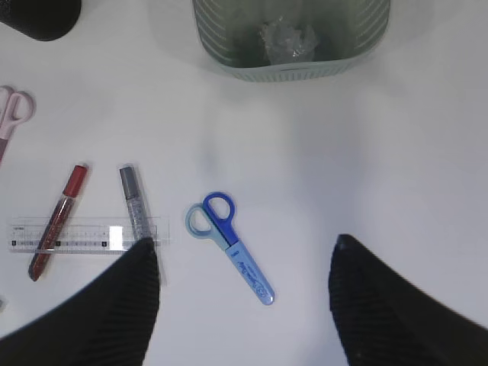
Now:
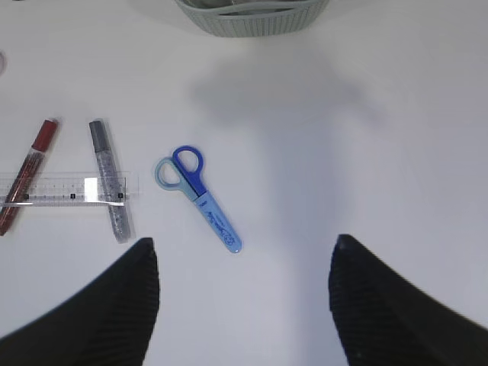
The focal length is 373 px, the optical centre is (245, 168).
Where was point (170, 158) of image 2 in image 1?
[201, 205]
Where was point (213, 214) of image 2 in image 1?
[245, 265]
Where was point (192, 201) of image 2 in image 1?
[223, 250]
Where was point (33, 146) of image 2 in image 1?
[64, 192]
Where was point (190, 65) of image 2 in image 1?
[220, 109]
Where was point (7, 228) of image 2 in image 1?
[39, 273]
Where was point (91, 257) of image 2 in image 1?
hidden
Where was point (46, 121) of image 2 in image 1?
[76, 166]
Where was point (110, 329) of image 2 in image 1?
on the gripper
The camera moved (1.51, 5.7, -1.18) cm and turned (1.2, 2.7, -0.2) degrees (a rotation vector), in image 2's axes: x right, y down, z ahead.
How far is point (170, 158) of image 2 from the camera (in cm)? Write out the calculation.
In image 1: (201, 205)
Lens distortion: small
Without the rotation = (201, 205) rotated by (-1.2, -2.7, 0.2) degrees = (183, 213)
Shift in y = 213 - 158 = 55 px
Pixels from centre = 213 - 168 = 45 px
Depth = (focal length · move down - pixels from centre · move ahead) / shift = (373 · 5.7 - 45 · (-1.18)) / 55 = (2126.1 - (-53.1)) / 55 = 2179.2 / 55 = 39.6 cm
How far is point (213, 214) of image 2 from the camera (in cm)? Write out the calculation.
In image 1: (245, 265)
Lens distortion: small
Without the rotation = (245, 265) rotated by (-1.2, -2.7, 0.2) degrees = (227, 273)
Shift in y = 273 - 214 = 59 px
Pixels from centre = 273 - 168 = 105 px
Depth = (focal length · move down - pixels from centre · move ahead) / shift = (373 · 5.7 - 105 · (-1.18)) / 59 = (2126.1 - (-123.9)) / 59 = 2250 / 59 = 38.1 cm
